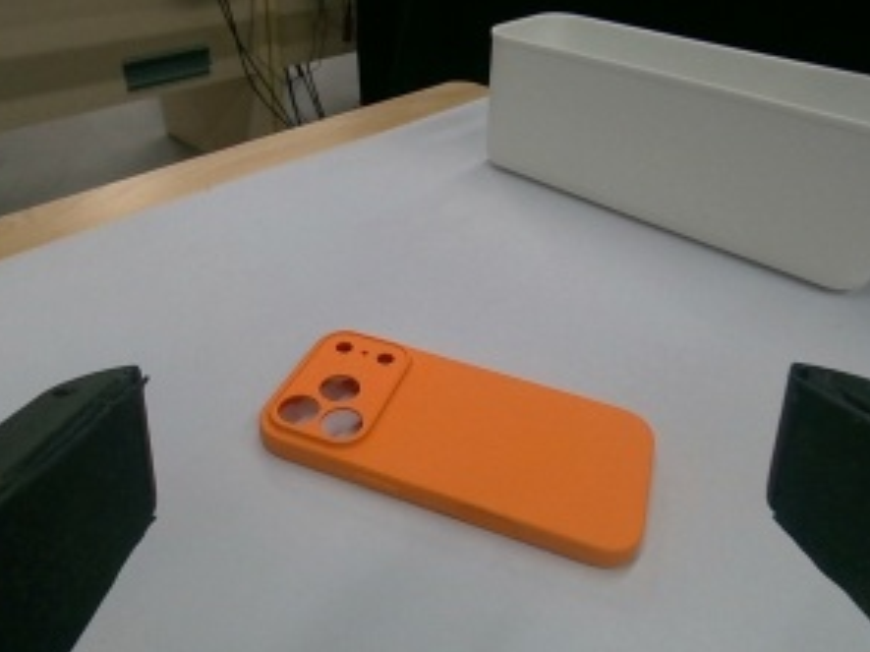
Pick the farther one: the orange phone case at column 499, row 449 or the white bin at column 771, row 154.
the white bin
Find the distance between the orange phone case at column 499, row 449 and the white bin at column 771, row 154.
~24.2cm
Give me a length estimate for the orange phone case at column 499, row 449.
~14.9cm
